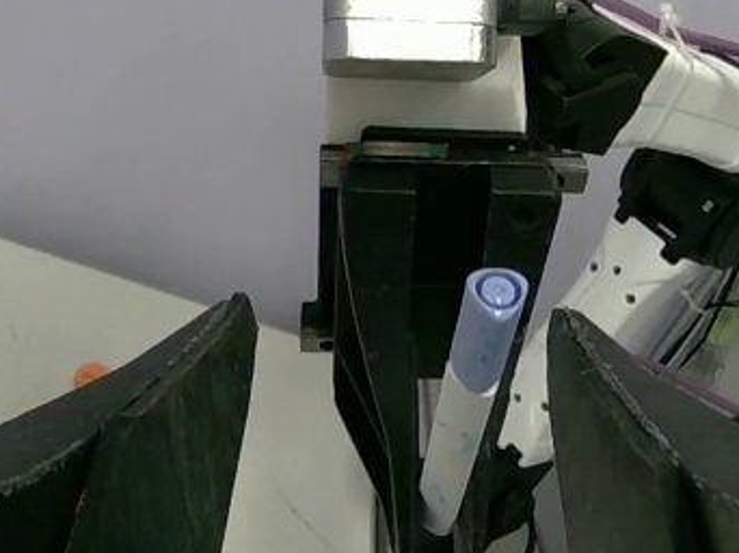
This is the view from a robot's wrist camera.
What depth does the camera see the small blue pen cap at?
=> Approx. 7 inches
